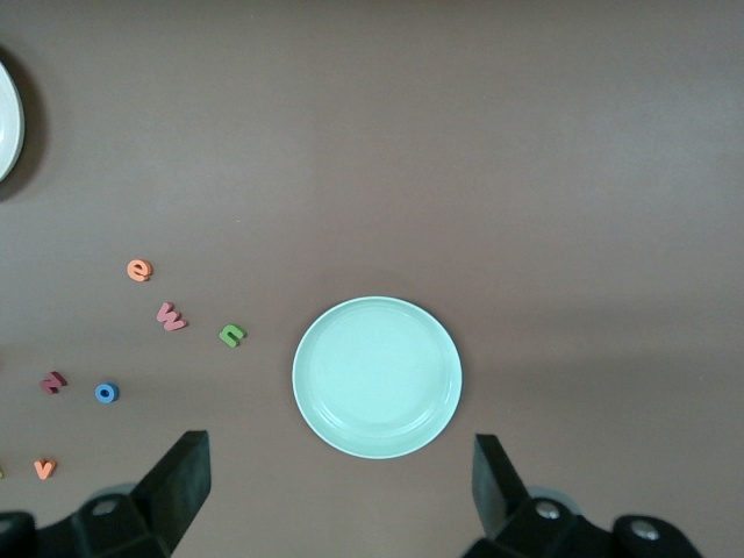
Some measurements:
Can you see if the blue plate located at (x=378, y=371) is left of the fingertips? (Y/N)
N.
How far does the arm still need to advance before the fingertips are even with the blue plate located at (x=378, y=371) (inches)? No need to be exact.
About 15 inches.
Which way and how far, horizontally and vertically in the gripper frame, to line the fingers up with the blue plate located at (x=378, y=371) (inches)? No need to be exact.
1 inch to the right and 4 inches down.
